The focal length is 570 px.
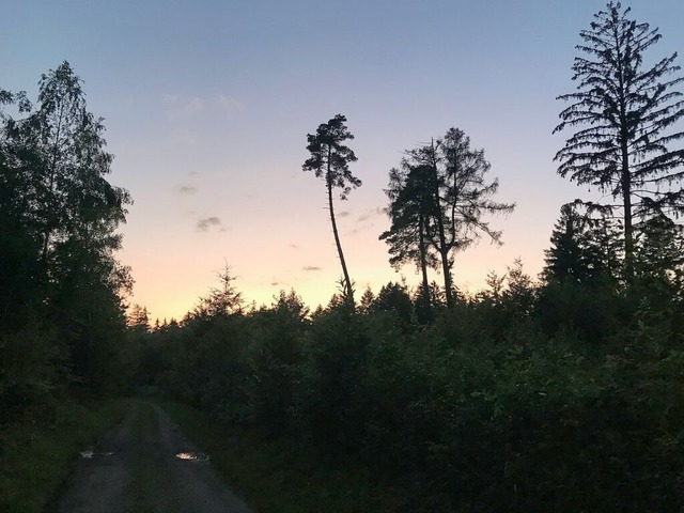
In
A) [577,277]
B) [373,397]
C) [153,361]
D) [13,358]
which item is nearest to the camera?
[373,397]

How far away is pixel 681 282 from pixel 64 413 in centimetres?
2235

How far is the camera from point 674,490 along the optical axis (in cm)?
587

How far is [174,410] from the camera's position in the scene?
3638 cm

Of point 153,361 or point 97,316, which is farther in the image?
point 153,361

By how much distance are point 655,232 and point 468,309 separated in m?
13.7

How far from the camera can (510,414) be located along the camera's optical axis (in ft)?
26.6

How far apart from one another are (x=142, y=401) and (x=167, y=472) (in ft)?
133

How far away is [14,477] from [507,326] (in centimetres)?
1720

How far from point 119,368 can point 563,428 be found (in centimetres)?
4060

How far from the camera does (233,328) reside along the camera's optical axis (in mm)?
29547

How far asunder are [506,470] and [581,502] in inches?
42.6

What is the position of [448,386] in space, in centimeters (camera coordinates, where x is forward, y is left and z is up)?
(1009, -189, -231)

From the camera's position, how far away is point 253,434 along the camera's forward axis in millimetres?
19172

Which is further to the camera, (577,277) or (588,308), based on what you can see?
(577,277)

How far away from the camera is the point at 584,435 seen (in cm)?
702

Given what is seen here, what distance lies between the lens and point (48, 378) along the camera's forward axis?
68.5 feet

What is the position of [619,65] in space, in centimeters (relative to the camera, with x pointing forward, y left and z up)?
(2325, -1138, 783)

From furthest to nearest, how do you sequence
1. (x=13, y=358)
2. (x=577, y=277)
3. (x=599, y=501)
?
(x=577, y=277) → (x=13, y=358) → (x=599, y=501)

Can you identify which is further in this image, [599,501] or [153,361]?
[153,361]

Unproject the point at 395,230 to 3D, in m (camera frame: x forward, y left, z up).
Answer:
(37.00, -3.53, 1.71)

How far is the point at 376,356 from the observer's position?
504 inches

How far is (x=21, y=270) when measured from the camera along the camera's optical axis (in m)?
18.9
